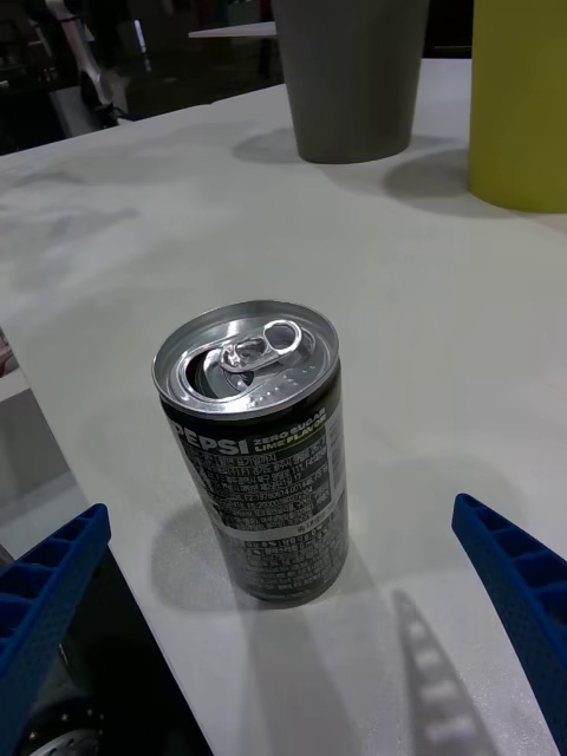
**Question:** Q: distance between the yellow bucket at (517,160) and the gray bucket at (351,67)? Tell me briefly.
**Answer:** Around 9.3in.

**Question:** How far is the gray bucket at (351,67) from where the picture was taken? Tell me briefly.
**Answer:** Roughly 20.4in.

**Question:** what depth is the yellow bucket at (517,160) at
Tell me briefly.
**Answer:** Depth: 15.8in.

